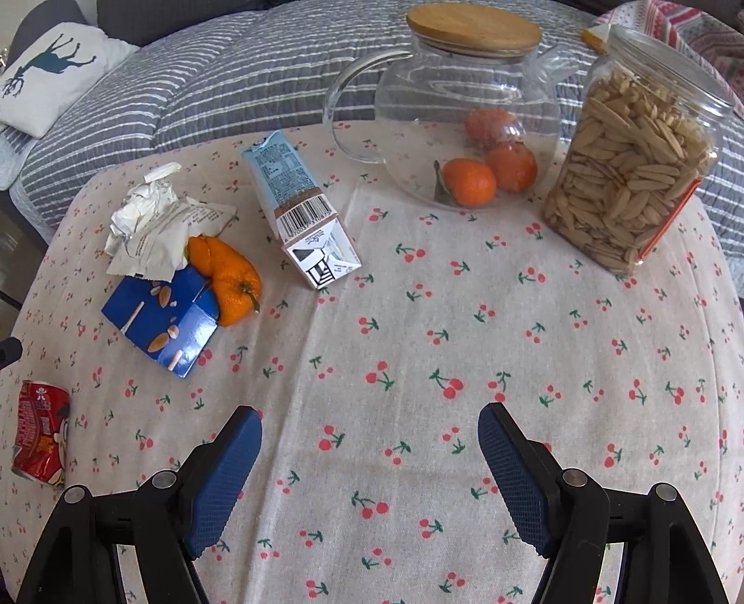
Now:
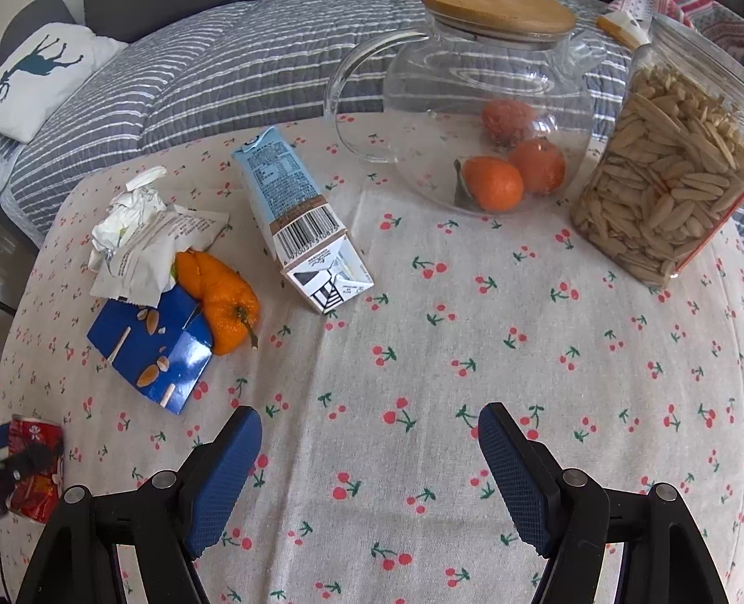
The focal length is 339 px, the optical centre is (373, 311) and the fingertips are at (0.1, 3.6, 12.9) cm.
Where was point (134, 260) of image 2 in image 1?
[150, 243]
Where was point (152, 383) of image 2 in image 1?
[162, 348]
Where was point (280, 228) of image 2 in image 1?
[282, 213]
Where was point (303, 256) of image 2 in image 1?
[301, 234]
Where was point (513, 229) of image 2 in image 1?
[487, 222]
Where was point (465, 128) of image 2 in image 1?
[449, 134]
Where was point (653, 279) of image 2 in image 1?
[618, 266]
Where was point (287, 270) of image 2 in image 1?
[287, 246]
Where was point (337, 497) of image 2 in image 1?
[322, 448]
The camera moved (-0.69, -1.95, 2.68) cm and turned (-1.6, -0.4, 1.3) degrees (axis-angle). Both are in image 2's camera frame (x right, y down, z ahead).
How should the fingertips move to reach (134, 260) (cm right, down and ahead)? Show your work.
In image 1: (150, 243)
Lens distortion: too large to triangulate
Depth ≈ 17.7 cm
Right of the camera ≈ -15.4 cm
Down from the camera ≈ -3.3 cm
Offset = (right, down, depth) - fingertips = (-15.4, -3.3, 17.7) - (0.1, 3.6, 12.9) = (-15.5, -6.9, 4.8) cm
Would the fingertips close on that exact spot? no
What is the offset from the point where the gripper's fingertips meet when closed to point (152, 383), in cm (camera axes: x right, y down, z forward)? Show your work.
In image 1: (162, 348)
Lens distortion: too large to triangulate
Depth ≈ 16.0 cm
Right of the camera ≈ -12.5 cm
Down from the camera ≈ 4.1 cm
Offset = (right, down, depth) - fingertips = (-12.5, 4.1, 16.0) - (0.1, 3.6, 12.9) = (-12.6, 0.5, 3.1) cm
Would the fingertips close on that exact spot? no
